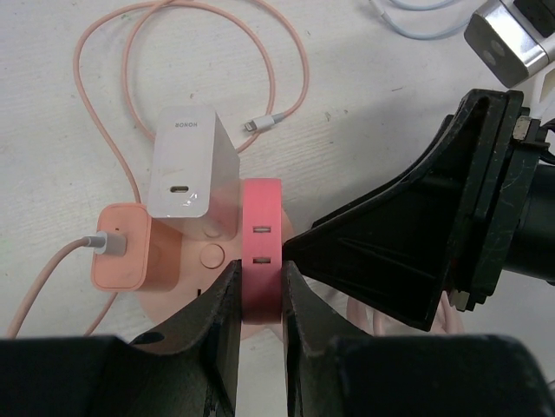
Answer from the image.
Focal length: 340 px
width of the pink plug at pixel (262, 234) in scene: 15 mm.
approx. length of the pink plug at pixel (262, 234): 57 mm.
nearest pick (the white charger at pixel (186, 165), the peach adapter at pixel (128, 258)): The white charger.
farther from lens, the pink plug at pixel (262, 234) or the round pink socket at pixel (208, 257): The round pink socket.
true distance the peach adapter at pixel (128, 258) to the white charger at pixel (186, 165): 57 mm.
